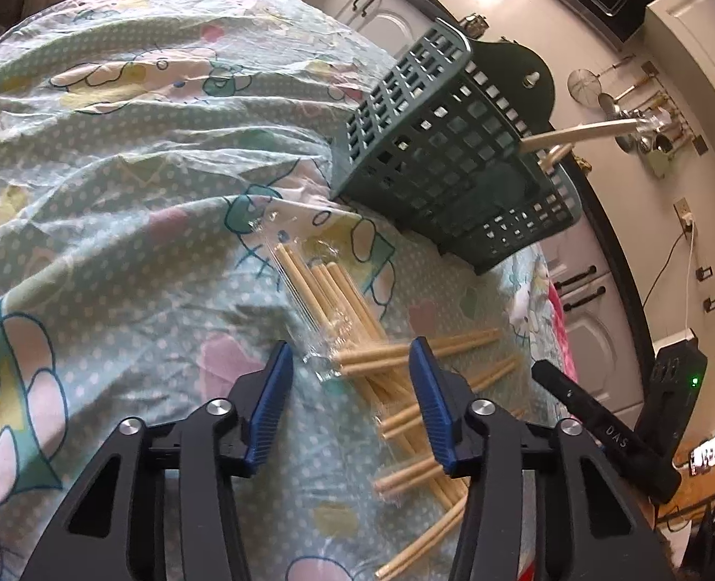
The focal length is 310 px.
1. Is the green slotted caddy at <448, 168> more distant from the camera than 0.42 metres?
Nope.
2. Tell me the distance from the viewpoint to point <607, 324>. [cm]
59 centimetres.
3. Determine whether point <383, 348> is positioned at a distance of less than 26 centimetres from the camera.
Yep.
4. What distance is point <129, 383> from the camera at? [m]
0.08 metres.
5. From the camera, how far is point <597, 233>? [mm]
562 millimetres.
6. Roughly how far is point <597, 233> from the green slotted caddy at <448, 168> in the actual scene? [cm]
65 centimetres.
